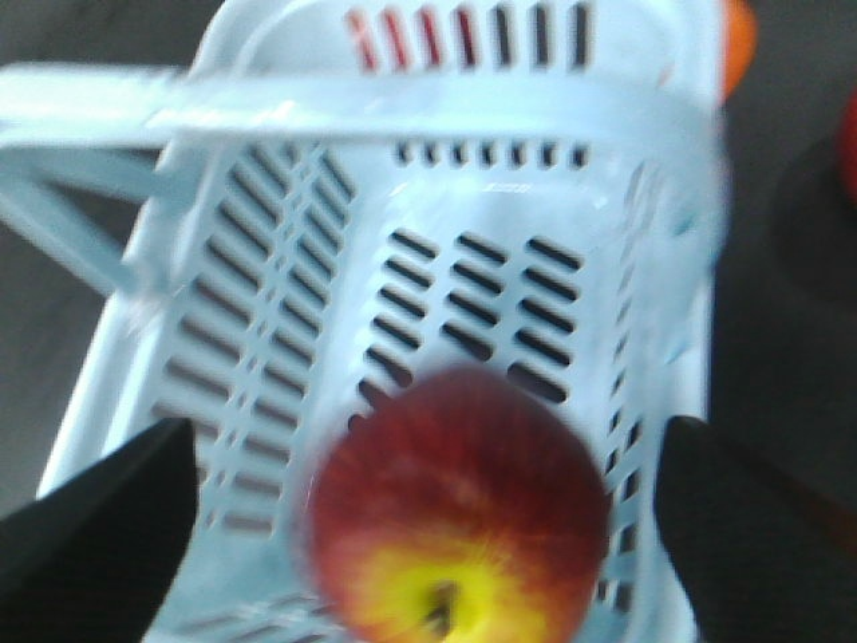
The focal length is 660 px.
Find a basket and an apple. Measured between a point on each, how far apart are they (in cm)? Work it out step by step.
Basket: pixel (391, 193), depth: about 40.0 cm
Apple: pixel (459, 508), depth: about 14.5 cm
Difference across the image: about 11.4 cm
Depth difference = 40.0 - 14.5 = 25.5 cm
Straight-line distance = sqrt(difference across the image^2 + depth difference^2) = sqrt(11.4^2 + 25.5^2) = 27.9 cm
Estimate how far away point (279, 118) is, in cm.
15.7
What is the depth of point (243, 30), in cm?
27.4
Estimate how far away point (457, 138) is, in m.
0.150
